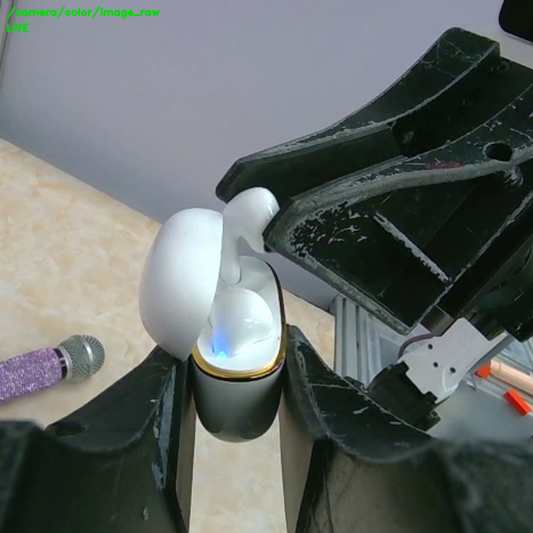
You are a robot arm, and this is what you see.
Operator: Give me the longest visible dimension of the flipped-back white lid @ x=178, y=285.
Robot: about 1.4 inches
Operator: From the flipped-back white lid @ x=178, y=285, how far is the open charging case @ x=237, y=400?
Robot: about 1.2 inches
